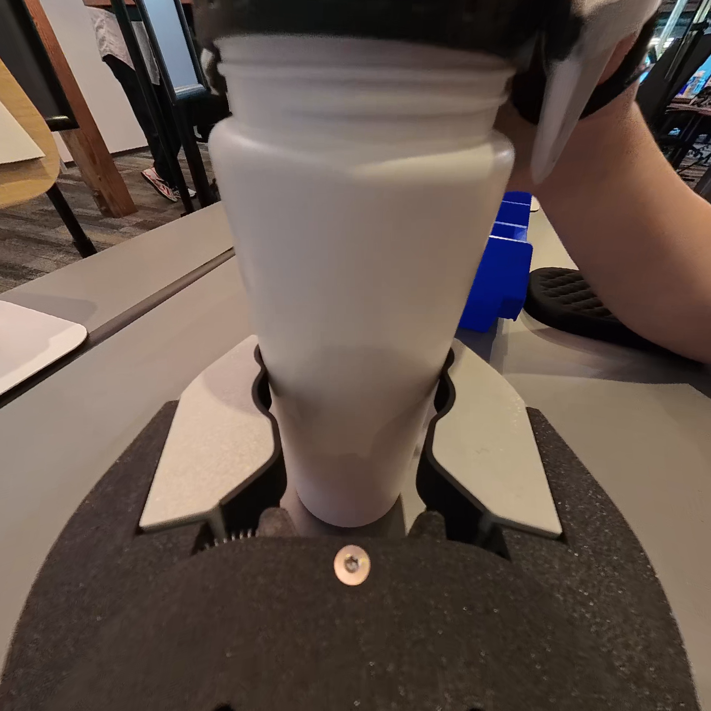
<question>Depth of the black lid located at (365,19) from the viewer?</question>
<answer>approximately 4.2 cm</answer>
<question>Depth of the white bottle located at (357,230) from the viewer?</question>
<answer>approximately 5.8 cm</answer>
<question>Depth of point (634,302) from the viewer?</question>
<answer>approximately 23.7 cm</answer>
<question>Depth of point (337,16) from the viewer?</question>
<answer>approximately 4.2 cm</answer>
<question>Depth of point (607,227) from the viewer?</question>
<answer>approximately 19.7 cm</answer>
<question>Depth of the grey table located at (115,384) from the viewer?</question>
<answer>approximately 24.8 cm</answer>
